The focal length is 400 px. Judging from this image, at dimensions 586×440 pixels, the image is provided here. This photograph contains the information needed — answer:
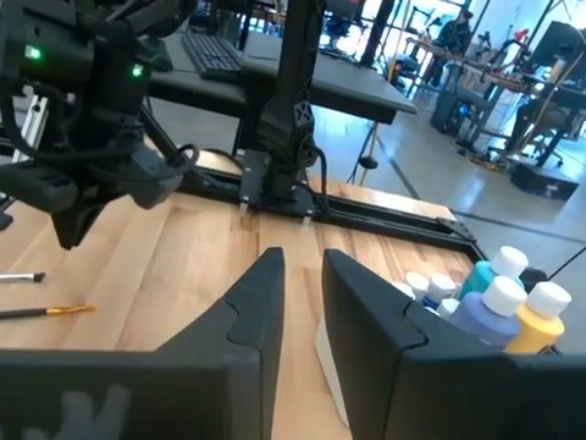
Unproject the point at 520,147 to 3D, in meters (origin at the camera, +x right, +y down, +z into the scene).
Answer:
(2.433, -0.777, 4.340)

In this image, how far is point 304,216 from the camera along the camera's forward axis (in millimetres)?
658

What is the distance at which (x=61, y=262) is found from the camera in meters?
0.441

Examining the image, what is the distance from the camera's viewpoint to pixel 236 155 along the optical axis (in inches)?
31.24

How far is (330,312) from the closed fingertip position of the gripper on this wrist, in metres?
0.015

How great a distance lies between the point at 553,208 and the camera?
3.849 metres

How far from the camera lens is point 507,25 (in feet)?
15.511

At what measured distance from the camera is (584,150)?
5.314 meters

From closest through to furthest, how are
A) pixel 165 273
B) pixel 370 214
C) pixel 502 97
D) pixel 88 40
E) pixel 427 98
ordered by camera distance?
pixel 88 40 < pixel 165 273 < pixel 370 214 < pixel 502 97 < pixel 427 98

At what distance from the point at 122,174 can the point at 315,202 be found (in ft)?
1.313

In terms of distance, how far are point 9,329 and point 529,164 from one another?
477.6 centimetres

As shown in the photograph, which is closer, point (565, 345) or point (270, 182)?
point (270, 182)

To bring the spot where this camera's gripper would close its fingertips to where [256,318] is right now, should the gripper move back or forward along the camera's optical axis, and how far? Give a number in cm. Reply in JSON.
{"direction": "back", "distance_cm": 4.3}

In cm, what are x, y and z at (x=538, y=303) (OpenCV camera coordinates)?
(21.7, 7.4, 35.7)

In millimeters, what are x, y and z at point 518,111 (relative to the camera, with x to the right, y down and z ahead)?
(2393, -1150, 4313)

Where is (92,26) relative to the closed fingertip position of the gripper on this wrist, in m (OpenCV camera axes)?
(-0.158, -0.167, 0.182)

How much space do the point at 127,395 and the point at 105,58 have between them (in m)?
0.349

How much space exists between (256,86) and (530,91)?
406.0 centimetres

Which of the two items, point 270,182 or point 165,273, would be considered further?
point 270,182

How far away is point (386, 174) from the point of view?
3.440 meters

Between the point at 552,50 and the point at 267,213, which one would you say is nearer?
the point at 267,213

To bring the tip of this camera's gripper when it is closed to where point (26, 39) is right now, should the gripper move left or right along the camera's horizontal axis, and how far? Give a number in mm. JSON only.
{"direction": "left", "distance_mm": 193}

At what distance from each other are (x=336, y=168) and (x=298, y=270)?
2.557m

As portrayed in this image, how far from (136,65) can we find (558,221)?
13.487 ft

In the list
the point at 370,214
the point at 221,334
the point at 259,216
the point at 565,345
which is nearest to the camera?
the point at 221,334

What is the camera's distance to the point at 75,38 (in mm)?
295

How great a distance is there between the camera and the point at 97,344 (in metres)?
0.369
